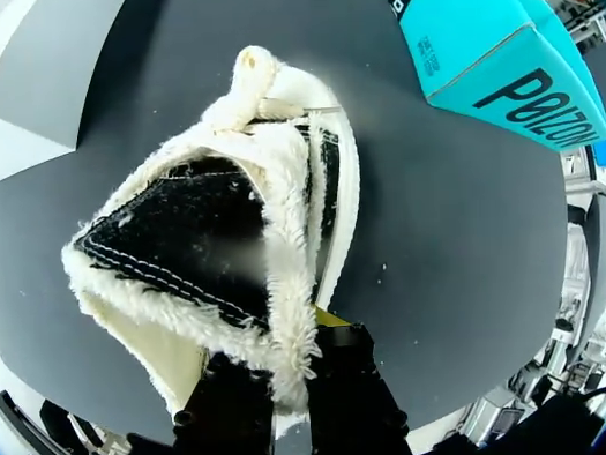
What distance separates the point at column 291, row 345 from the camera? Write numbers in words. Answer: three inches
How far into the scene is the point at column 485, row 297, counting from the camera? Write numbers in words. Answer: nine inches
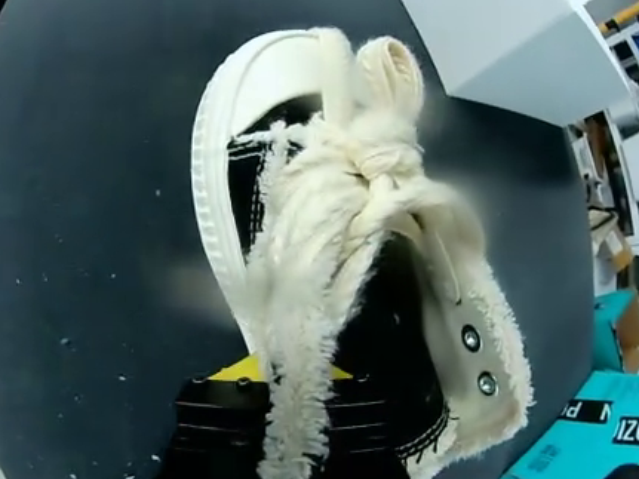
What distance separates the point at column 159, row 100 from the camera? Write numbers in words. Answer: six inches
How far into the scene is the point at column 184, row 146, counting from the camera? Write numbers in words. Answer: six inches
